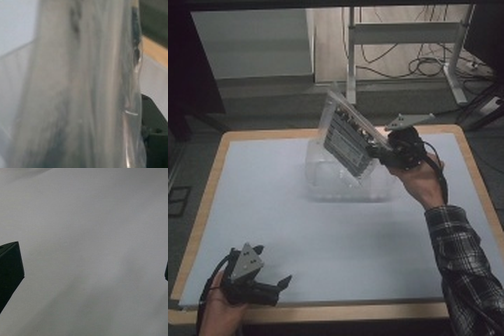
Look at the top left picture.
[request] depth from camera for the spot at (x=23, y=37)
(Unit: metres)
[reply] It's about 0.424 m away.
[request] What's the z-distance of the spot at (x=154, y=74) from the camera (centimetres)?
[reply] 26.7 cm or so.
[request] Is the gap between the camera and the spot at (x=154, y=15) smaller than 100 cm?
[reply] No
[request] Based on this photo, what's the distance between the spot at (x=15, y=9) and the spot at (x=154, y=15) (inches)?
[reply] They're about 52.5 in apart.
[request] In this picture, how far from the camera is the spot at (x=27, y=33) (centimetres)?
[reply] 43.3 cm from the camera.
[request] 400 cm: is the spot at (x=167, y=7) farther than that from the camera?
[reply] No
